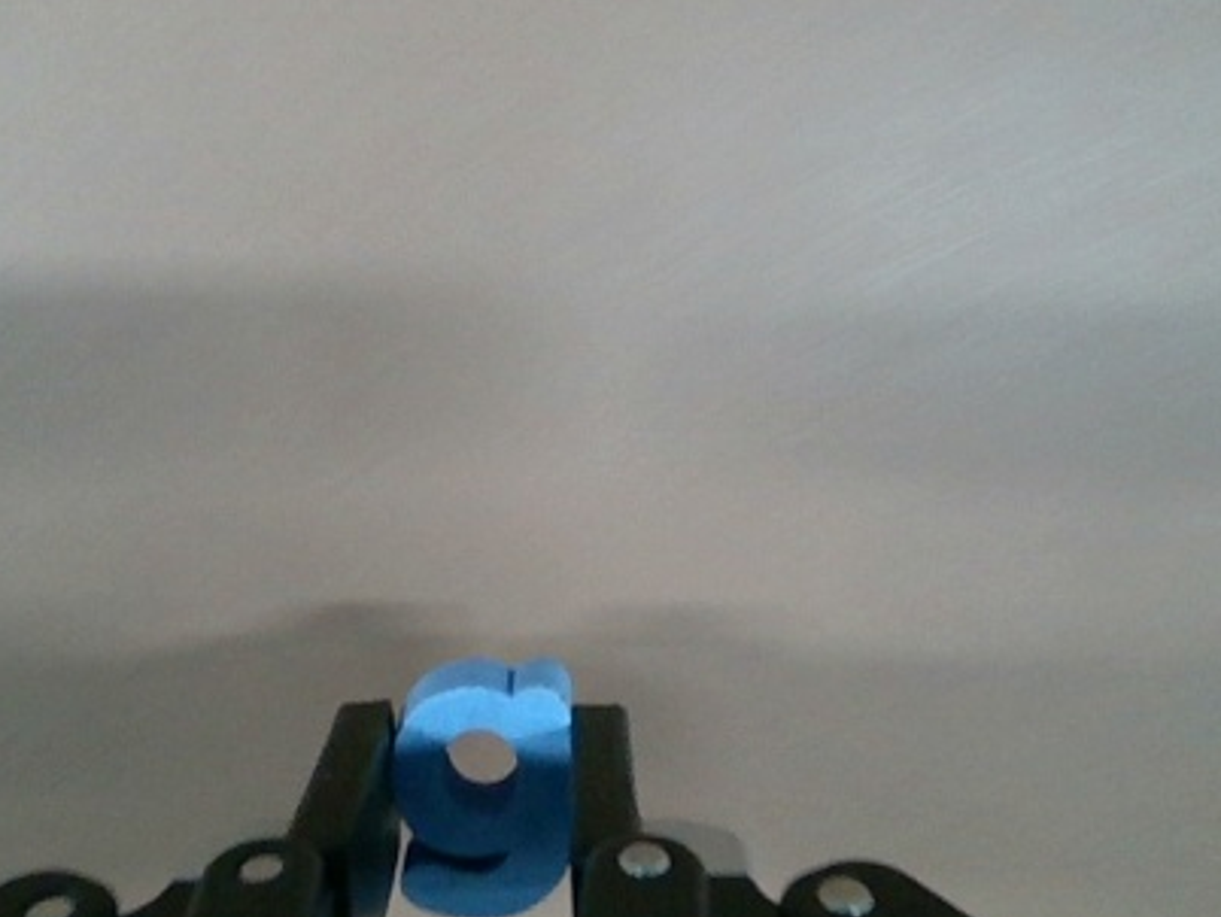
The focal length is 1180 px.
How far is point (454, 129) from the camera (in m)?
0.196
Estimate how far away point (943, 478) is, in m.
0.202
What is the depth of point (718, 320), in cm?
19.9
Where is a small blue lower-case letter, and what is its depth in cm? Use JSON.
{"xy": [487, 839], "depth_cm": 14.8}
